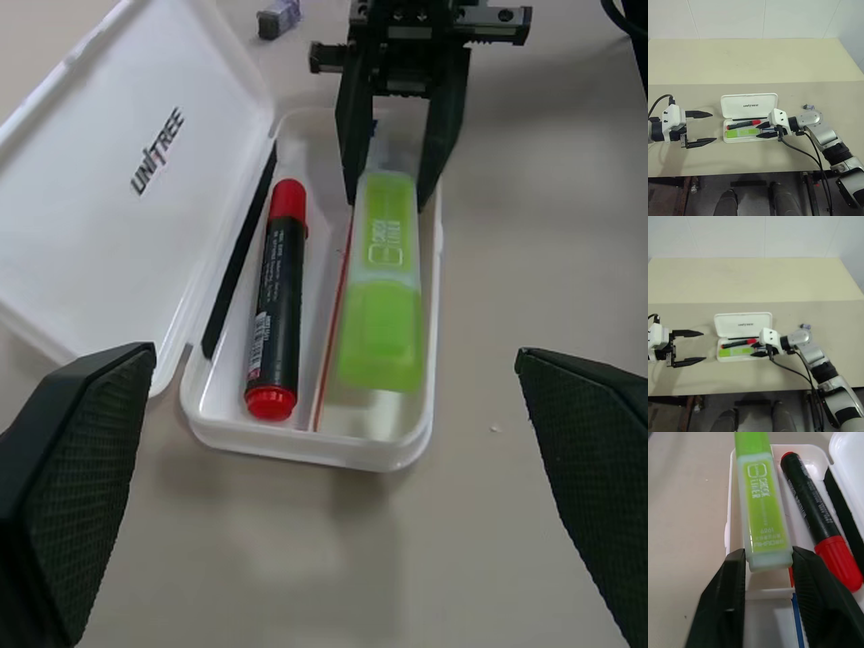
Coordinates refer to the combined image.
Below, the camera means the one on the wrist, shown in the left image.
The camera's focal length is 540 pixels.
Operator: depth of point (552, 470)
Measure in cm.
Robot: 9
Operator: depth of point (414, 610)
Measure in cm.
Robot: 16
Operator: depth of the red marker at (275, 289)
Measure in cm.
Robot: 23
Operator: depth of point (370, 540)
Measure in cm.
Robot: 17
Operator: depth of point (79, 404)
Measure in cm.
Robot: 7
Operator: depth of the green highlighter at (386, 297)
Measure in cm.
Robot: 19
